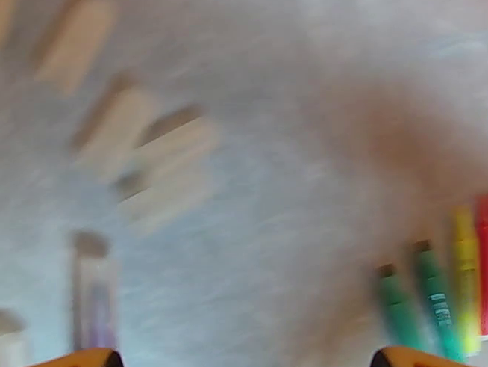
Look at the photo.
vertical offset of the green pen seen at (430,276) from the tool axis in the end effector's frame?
down 14.3 centimetres
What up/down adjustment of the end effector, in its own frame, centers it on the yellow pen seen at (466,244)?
down 14.6 centimetres
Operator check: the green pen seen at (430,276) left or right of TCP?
right
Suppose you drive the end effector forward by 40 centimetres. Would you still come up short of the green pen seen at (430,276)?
no
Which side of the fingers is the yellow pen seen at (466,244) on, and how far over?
right 17.9 centimetres
